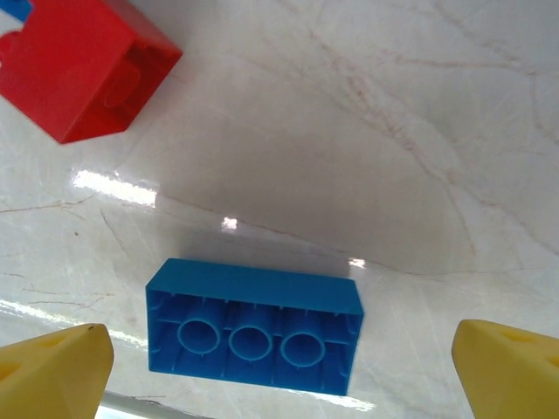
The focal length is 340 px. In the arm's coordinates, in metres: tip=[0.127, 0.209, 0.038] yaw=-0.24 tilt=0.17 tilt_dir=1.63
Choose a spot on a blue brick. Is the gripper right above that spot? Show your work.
Blue brick: at (225, 322)
Where the gripper would land: (282, 313)
Error right in the picture ≈ -0.017 m
Error up in the picture ≈ -0.004 m
Picture right, in the arm's axes = (cos(yaw), sin(yaw)) = (cos(-0.24), sin(-0.24)) = (0.971, -0.238)
Picture up, in the arm's axes = (-sin(yaw), cos(yaw)) = (0.238, 0.971)
Move = error right × picture right + error up × picture up = -0.017 × (0.971, -0.238) + (-0.004) × (0.238, 0.971) = (-0.017, 0.000) m
New position = tip + move = (0.127, 0.209) + (-0.017, 0.000) = (0.110, 0.209) m
Length of the move = √((-0.017)² + 0.000²) = 0.017 m
Lined up (within 0.02 m)? 0.017 < 0.02, so yes
